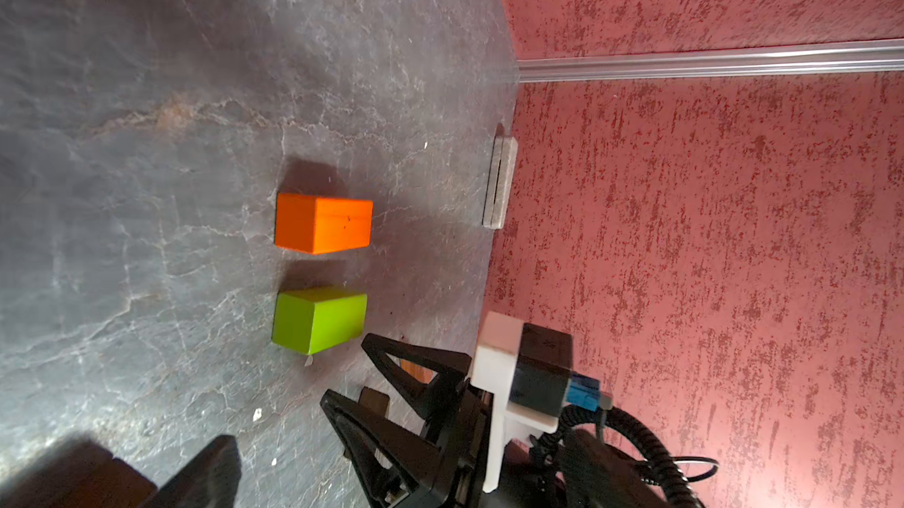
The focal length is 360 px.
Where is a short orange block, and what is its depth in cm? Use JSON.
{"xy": [322, 224], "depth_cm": 20.0}
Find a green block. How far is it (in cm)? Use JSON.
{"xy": [318, 314], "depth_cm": 21.0}
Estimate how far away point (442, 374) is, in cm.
26.1
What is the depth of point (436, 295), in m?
0.498
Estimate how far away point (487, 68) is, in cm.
55.7
